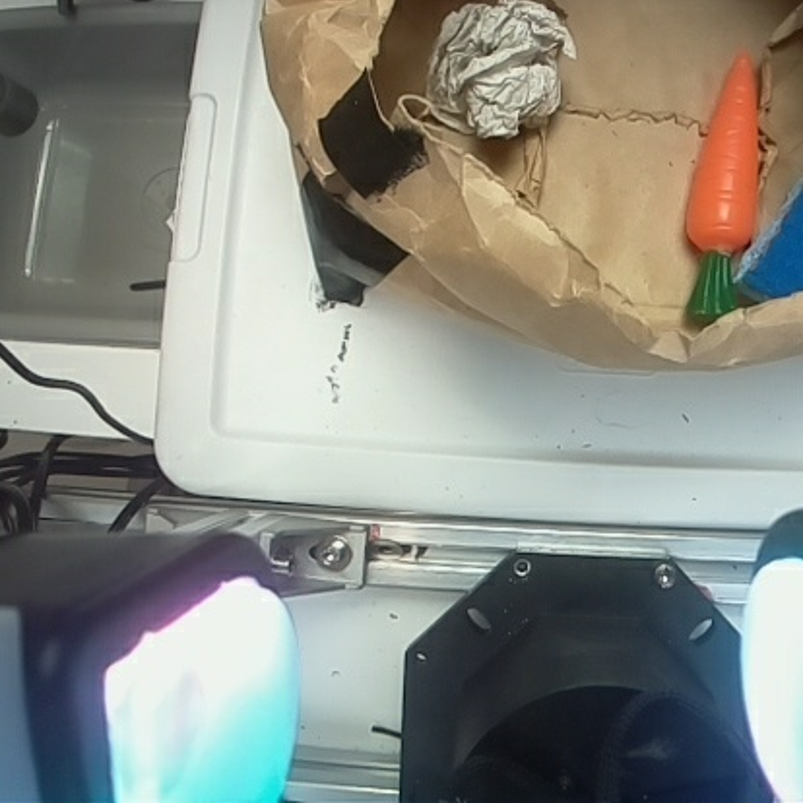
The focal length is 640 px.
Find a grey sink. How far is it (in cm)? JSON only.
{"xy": [43, 163], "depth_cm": 37.7}
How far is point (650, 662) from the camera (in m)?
0.237
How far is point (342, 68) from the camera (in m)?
0.181
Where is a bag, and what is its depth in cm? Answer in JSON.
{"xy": [485, 251], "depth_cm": 17.7}
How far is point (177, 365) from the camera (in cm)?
29.6
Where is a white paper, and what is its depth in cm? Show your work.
Location: (499, 64)
Opposite edges: (436, 39), (557, 74)
Span in the image = √((557 − 436)² + (74 − 39)²) = 126 px
True span ≈ 5.5 cm
Distance = focal length × true span / span in the image = 640 × 5.5 / 126 = 27.9 cm
